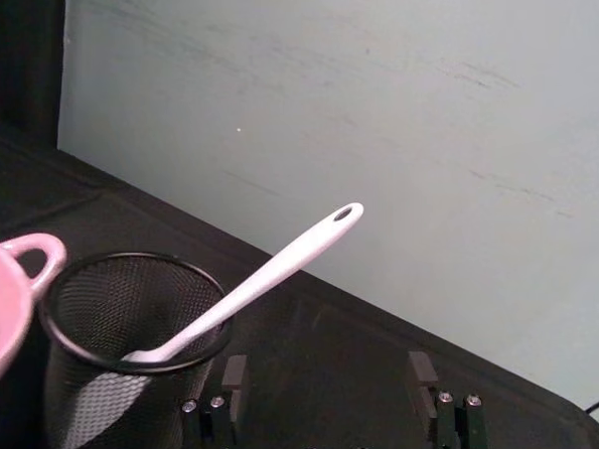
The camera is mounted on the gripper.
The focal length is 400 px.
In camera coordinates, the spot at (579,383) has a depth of 72.3 centimeters.
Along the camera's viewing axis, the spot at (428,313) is 77.0 centimeters out.
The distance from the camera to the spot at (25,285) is 23.0 centimeters.
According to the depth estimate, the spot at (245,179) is 79.0 centimeters from the camera.
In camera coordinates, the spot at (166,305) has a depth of 23.9 centimeters.
